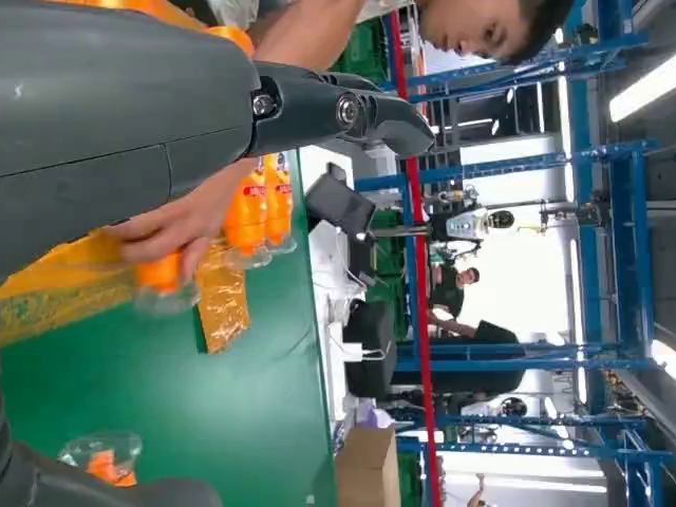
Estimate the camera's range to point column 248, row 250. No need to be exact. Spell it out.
twenty-six inches

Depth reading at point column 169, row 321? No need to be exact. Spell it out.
twenty inches

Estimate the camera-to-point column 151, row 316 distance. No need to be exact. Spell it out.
nineteen inches

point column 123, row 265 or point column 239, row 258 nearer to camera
point column 123, row 265

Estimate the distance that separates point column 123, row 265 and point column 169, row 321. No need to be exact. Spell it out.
four inches

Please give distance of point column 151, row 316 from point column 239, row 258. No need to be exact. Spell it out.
eight inches

